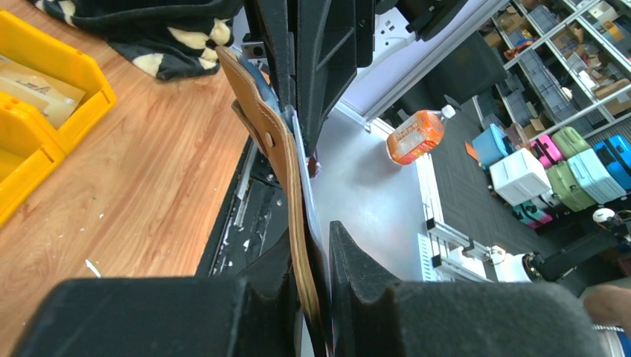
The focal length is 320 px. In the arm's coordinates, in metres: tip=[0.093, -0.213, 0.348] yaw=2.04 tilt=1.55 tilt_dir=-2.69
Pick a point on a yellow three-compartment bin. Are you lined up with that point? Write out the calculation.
Yellow three-compartment bin: at (36, 145)
Where the gripper would land if lowered vertically: (159, 346)
Gap right in the picture ≈ -0.201 m
Gap up in the picture ≈ 0.174 m
Picture right, in the arm's axes = (cos(yaw), sin(yaw)) = (cos(2.04), sin(2.04)) = (-0.452, 0.892)
Picture up, in the arm's axes = (-sin(yaw), cos(yaw)) = (-0.892, -0.452)
Move = gap right × picture right + gap up × picture up = -0.201 × (-0.452, 0.892) + 0.174 × (-0.892, -0.452) = (-0.064, -0.258) m
Target = tip + move = (0.093, -0.213) + (-0.064, -0.258) = (0.029, -0.471) m
Distance to move = √((-0.064)² + (-0.258)²) = 0.266 m
Lined up (within 0.02 m)? 0.266 ≥ 0.02, so no
